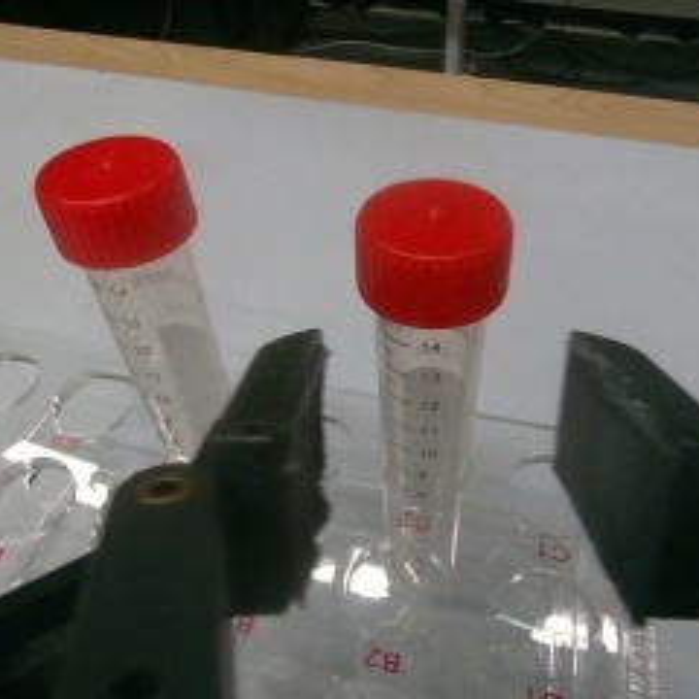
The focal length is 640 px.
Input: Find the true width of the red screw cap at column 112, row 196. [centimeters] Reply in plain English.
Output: My estimate is 1.9 cm.
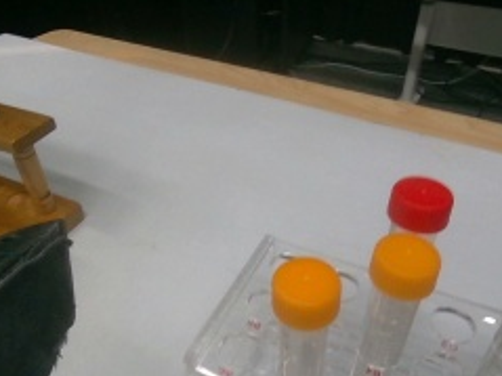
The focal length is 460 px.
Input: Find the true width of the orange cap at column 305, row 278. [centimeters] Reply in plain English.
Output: My estimate is 1.9 cm.
